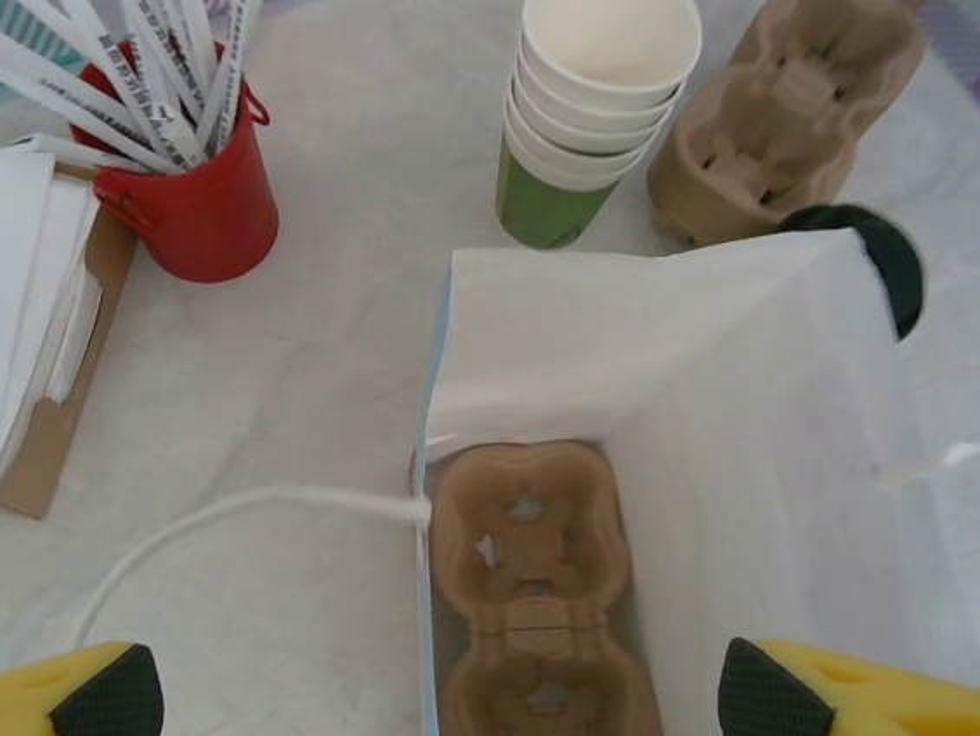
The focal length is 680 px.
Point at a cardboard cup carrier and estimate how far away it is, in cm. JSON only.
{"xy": [535, 643], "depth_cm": 34.6}
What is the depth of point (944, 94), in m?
0.553
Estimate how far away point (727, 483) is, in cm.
25.7
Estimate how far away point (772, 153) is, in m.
0.452
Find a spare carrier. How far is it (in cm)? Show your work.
Position in the image: (791, 113)
Edge pixels: (715, 73), (854, 162)
Span in pixels = sqrt((854 - 715)^2 + (162 - 73)^2) = 165 px
True span: about 10.2 cm
Depth = focal length * true span / span in pixels = 680 * 10.2 / 165 = 42.0 cm
